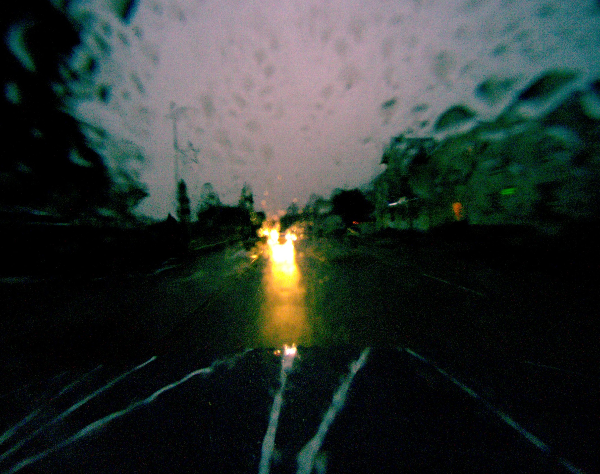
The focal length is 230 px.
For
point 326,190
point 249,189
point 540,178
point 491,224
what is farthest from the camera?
point 249,189

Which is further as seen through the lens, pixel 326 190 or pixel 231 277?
pixel 326 190

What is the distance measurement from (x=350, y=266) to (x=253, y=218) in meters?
50.6

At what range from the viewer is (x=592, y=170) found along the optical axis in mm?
12638

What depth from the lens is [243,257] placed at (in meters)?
14.7

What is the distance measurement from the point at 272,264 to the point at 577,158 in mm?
17657

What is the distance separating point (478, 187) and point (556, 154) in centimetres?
520

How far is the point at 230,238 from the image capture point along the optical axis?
87.0 ft

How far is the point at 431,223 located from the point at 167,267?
25352 millimetres

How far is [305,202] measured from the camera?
184 ft

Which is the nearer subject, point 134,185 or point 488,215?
point 134,185

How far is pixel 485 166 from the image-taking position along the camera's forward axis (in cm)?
1843

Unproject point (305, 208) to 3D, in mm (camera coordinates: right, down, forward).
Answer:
(1079, -6976, 56098)

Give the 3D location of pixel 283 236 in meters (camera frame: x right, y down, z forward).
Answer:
(-2.30, -0.10, 29.84)

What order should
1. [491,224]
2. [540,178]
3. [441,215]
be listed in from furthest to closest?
[441,215] → [491,224] → [540,178]

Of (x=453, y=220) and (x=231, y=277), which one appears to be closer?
(x=231, y=277)

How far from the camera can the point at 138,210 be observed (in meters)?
8.05

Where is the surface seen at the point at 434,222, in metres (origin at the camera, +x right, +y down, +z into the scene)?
(14.34, -1.59, 25.30)

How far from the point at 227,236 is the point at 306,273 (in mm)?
17620

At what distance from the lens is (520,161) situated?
15986mm

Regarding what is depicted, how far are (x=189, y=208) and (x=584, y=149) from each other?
23336mm

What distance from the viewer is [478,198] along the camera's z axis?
19196mm

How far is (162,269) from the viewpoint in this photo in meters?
9.29
